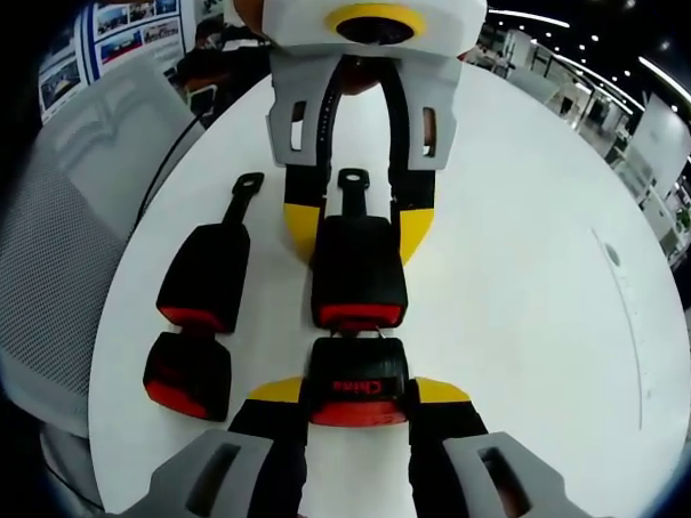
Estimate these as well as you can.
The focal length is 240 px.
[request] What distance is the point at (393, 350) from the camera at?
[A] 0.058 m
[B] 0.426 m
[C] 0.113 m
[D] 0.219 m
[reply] C
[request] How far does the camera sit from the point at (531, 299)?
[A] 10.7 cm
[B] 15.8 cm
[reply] B
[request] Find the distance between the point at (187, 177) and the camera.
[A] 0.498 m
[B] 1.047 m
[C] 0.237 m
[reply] C
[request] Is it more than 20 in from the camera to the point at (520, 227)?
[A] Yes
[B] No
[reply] B
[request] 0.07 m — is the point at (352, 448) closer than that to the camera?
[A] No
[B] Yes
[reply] A
